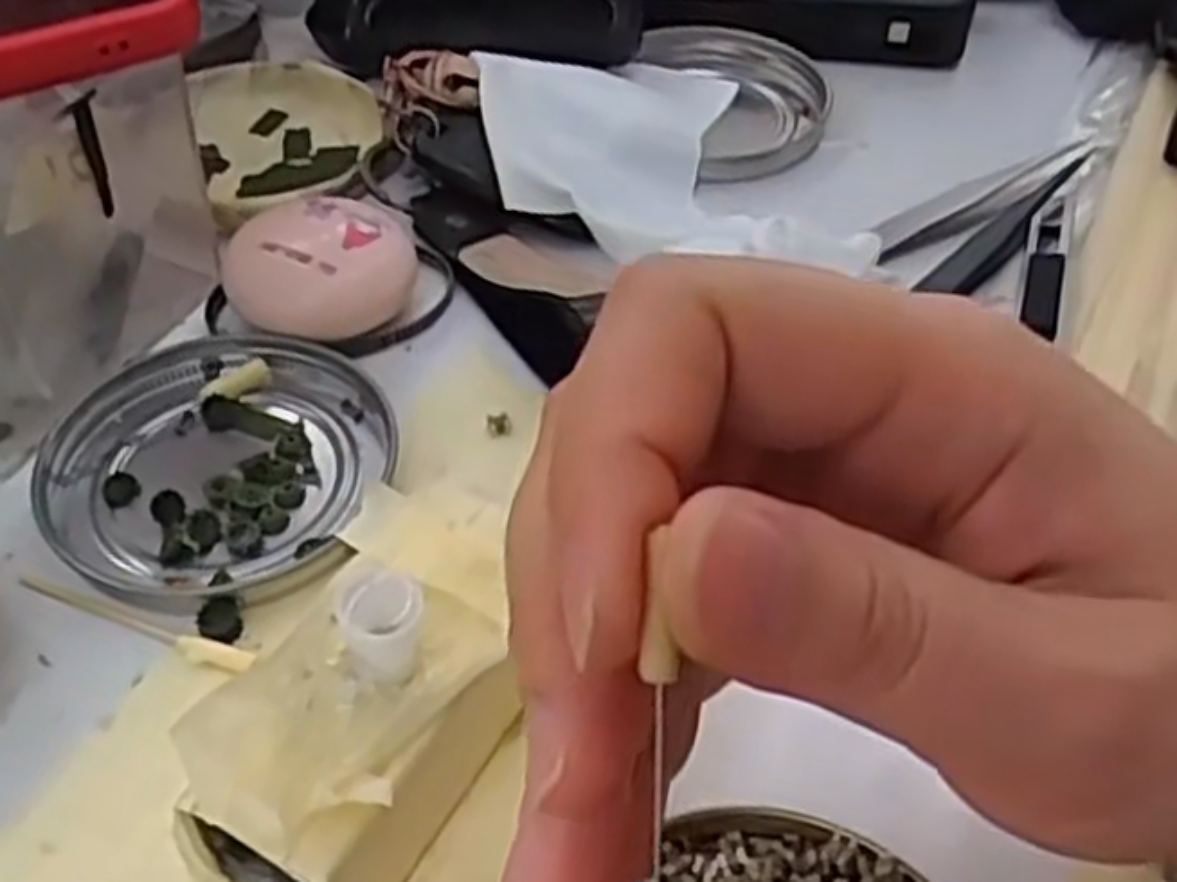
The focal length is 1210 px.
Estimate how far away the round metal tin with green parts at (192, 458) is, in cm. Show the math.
Endpoints: (31, 472), (395, 472)
True span: about 8.5 cm
Span in the image = 395 - 31 = 364 px
Distance = focal length * true span / span in the image = 1210 * 8.5 / 364 = 28.3 cm
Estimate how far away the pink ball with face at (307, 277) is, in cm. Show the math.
Endpoints: (221, 269), (417, 269)
True span: about 5.2 cm
Span in the image = 417 - 221 = 196 px
Distance = focal length * true span / span in the image = 1210 * 5.2 / 196 = 32.1 cm
